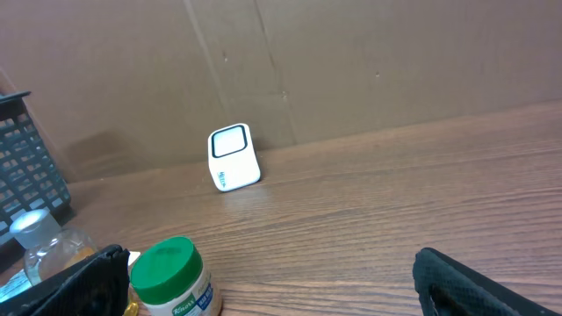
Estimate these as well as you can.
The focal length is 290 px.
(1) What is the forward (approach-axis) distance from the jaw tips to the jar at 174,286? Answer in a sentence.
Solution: Moving straight along its axis, the tool tip reaches the level of the jar at 174,286 after 11.1 centimeters.
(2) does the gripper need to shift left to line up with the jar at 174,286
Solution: yes
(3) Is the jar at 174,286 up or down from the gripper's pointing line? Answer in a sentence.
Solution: For pointing at the jar at 174,286, the required vertical shift in the gripper's frame is down.
